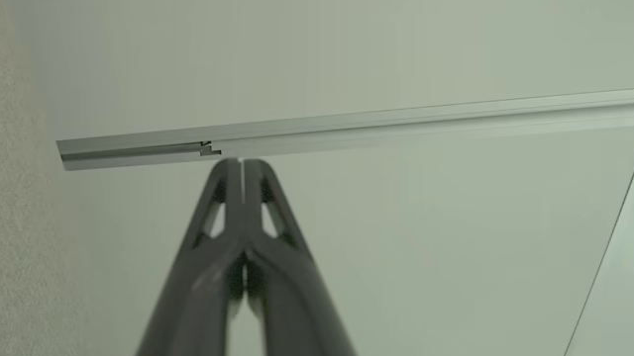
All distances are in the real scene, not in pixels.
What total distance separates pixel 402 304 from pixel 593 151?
47.5 cm

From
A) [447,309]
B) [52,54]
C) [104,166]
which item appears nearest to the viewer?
[52,54]

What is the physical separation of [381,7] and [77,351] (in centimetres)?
58.0

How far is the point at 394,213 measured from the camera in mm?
938

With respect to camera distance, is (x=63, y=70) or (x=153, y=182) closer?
(x=63, y=70)

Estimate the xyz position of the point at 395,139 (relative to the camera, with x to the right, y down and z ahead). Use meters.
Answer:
(0.135, -0.068, 0.846)

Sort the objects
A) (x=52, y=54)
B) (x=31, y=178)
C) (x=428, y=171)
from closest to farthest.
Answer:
(x=31, y=178), (x=52, y=54), (x=428, y=171)

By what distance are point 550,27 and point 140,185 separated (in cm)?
70.0

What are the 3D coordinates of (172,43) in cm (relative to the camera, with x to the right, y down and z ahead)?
(-20.4, -19.5, 66.2)

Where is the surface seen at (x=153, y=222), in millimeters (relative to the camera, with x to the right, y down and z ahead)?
(-289, 80, 842)

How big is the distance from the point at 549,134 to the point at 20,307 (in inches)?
34.01

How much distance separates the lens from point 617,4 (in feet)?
2.49

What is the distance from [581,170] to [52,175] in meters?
0.92

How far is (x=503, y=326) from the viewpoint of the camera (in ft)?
3.92

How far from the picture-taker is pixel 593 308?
1.22 m

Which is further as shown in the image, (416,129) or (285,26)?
(416,129)

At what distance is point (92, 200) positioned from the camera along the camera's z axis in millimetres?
793

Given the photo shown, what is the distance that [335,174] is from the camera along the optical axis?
0.86 metres

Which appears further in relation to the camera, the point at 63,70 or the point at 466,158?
the point at 466,158

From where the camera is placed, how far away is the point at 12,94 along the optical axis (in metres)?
0.33

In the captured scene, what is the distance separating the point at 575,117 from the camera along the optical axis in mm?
875

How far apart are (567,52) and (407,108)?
0.26m

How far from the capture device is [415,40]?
74.0 centimetres
